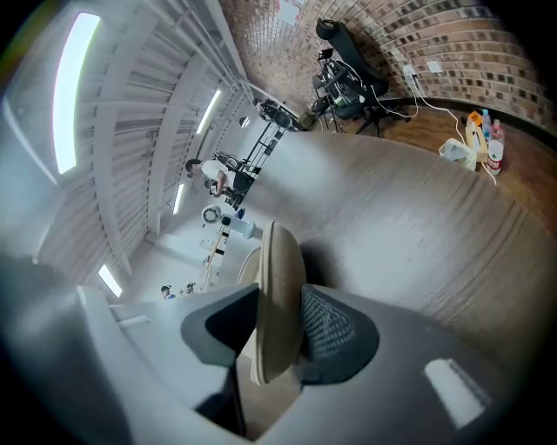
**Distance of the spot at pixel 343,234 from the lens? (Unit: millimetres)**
141 millimetres

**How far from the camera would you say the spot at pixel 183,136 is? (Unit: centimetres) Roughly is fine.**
289 centimetres

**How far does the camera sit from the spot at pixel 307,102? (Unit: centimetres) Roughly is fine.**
236 centimetres

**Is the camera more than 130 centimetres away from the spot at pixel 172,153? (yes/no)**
yes

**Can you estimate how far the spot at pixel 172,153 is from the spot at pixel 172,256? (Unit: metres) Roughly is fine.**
3.15 metres

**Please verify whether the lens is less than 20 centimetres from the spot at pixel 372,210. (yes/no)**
yes

